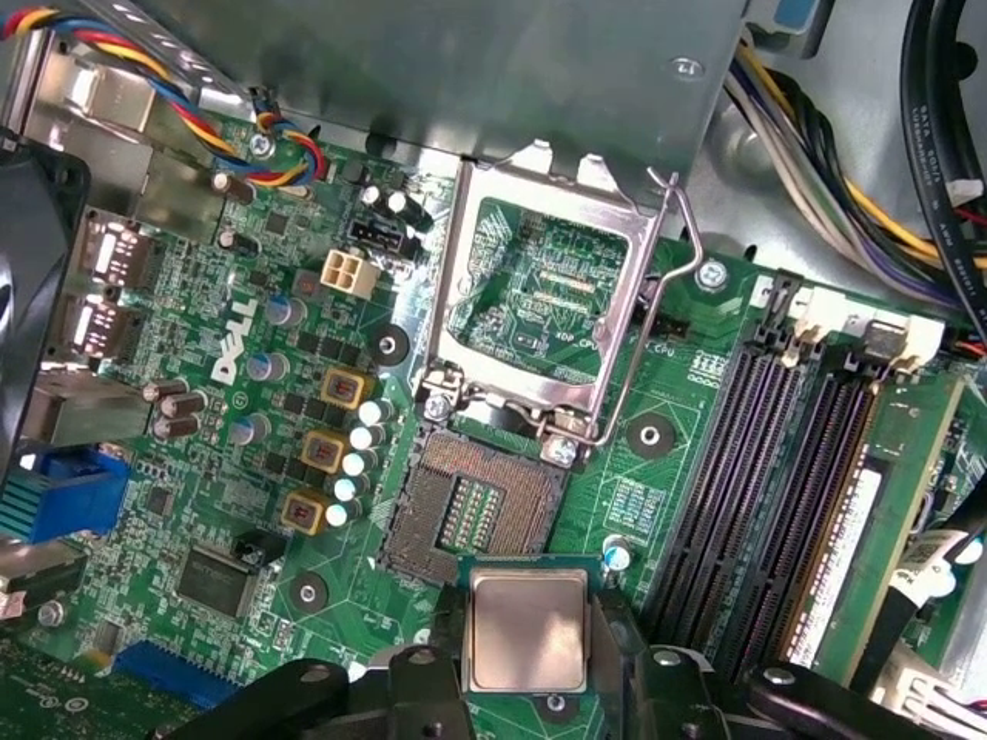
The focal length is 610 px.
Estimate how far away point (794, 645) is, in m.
0.137
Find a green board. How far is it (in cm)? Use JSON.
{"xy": [233, 464], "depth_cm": 18.1}
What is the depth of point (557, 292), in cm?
16.4
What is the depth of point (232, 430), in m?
0.173
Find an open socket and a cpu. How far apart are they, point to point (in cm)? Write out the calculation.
Open socket: at (475, 517), depth ≈ 16.5 cm
Cpu: at (528, 626), depth ≈ 15.4 cm
Difference in the image plane ≈ 2.9 cm
Depth difference = 16.5 − 15.4 = 1.1 cm
Total distance = √(difference in the image plane² + depth difference²) = √(2.9² + 1.1²) = 3.1 cm
